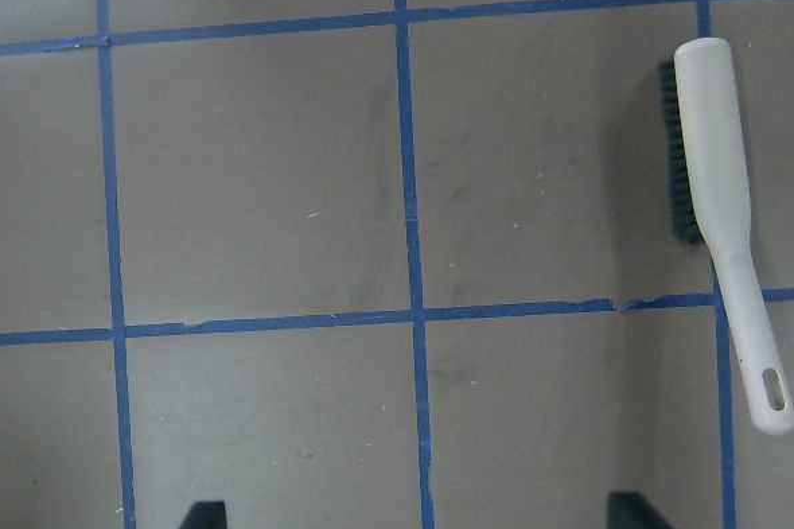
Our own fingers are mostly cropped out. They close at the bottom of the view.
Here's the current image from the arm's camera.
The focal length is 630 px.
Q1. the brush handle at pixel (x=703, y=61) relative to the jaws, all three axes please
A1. Right by 22.0 cm / up by 18.5 cm / forward by 29.5 cm

